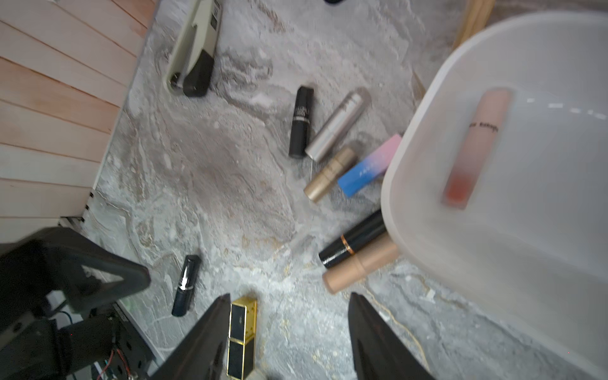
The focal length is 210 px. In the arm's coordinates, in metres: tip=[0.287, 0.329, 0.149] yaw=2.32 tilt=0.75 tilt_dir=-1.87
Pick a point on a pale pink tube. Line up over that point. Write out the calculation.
Pale pink tube: pixel (492, 107)
Spot straight below the gripper: (351, 265)
Gap right in the picture: about 0.114 m
Gap up in the picture: about 0.119 m
Picture right, in the arm's axes = (cos(yaw), sin(yaw)) = (cos(2.32), sin(2.32)) = (-0.681, 0.732)
Picture up, in the arm's axes = (-sin(yaw), cos(yaw)) = (-0.732, -0.681)
Move = gap right * picture right + gap up * picture up = 0.114 * (-0.681, 0.732) + 0.119 * (-0.732, -0.681) = (-0.165, 0.002) m
New position = tip + move = (0.287, 0.329) + (-0.165, 0.002) = (0.122, 0.331) m
Distance to move = sqrt((-0.165)^2 + 0.002^2) = 0.165 m
Already lined up (within 0.02 m)? 0.165 >= 0.02, so no
